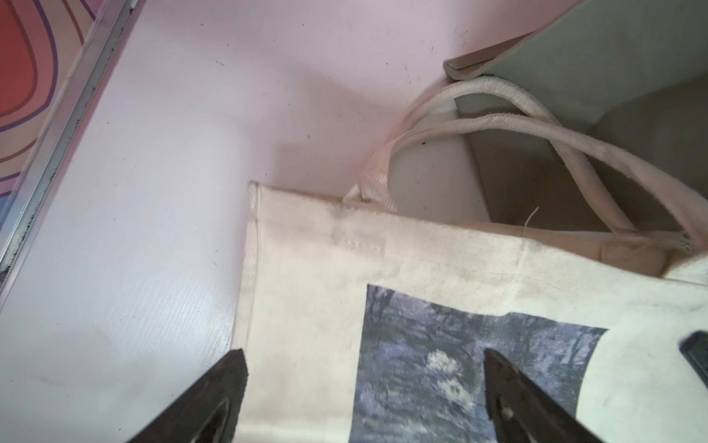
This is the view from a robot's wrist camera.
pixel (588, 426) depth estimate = 182 millimetres
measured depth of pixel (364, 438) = 190 millimetres
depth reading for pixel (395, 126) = 272 millimetres
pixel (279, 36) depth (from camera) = 248 millimetres
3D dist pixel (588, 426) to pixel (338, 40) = 369 millimetres
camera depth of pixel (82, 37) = 225 millimetres
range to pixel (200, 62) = 234 millimetres
